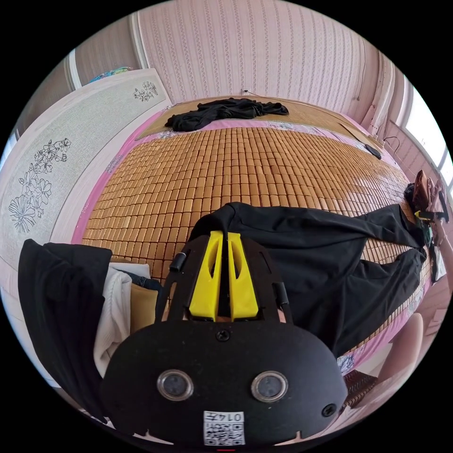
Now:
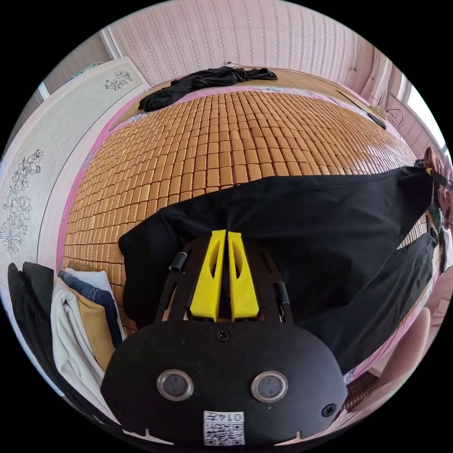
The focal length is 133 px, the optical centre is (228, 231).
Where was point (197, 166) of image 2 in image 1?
[233, 192]
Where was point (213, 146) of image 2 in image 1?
[244, 177]
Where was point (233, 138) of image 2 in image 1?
[258, 172]
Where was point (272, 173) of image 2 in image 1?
[287, 204]
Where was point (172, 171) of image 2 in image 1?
[212, 192]
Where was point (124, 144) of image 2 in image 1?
[158, 158]
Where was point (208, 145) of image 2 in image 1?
[240, 176]
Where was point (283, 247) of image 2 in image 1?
[295, 252]
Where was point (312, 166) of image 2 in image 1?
[314, 198]
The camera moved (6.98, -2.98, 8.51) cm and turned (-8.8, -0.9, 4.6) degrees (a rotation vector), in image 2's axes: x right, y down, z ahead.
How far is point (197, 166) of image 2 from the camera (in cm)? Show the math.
In image 1: (233, 192)
Lens distortion: too large to triangulate
Depth by eye ≈ 24.3 cm
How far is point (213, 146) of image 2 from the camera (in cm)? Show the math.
In image 1: (244, 177)
Lens distortion: too large to triangulate
Depth by eye ≈ 25.7 cm
